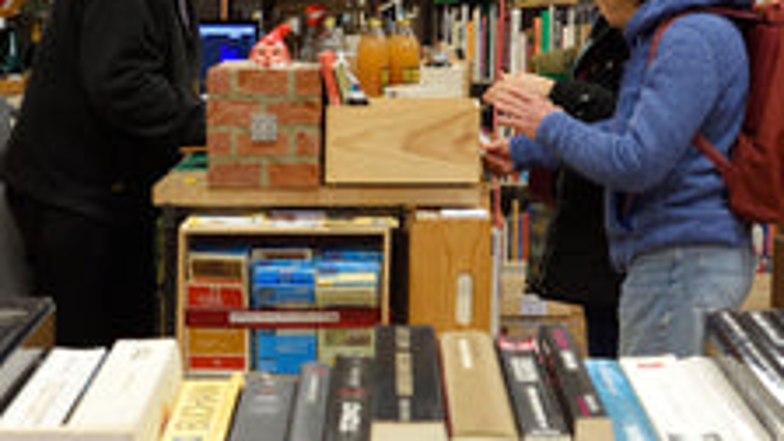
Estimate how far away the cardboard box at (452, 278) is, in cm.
284.6
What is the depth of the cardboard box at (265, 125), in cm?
288.5
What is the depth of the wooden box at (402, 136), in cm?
289.1
